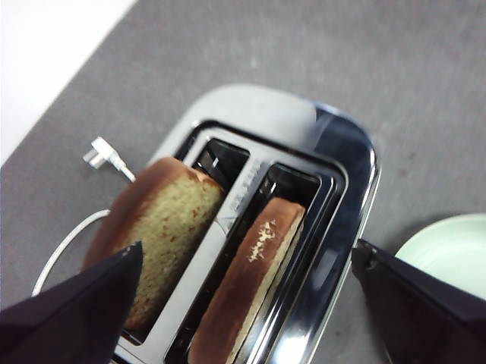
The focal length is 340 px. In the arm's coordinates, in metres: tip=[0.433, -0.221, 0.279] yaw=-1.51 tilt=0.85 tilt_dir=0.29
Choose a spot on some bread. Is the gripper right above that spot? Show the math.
Bread: pixel (170, 224)
Spot straight below the gripper: (268, 270)
Error right in the image ~ -0.067 m
Error up in the image ~ 0.038 m
Image right, in the arm's axes = (cos(yaw), sin(yaw)) = (cos(-1.51), sin(-1.51)) = (0.061, -0.998)
Image up, in the arm's axes = (-sin(yaw), cos(yaw)) = (0.998, 0.061)
Move = error right * image right + error up * image up = -0.067 * (0.061, -0.998) + 0.038 * (0.998, 0.061) = (0.034, 0.069) m
Goal = tip + move = (0.433, -0.221) + (0.034, 0.069) = (0.467, -0.152) m
Distance to move = sqrt(0.034**2 + 0.069**2) = 0.077 m
Lined up (within 0.02 m)? 0.077 >= 0.02, so no
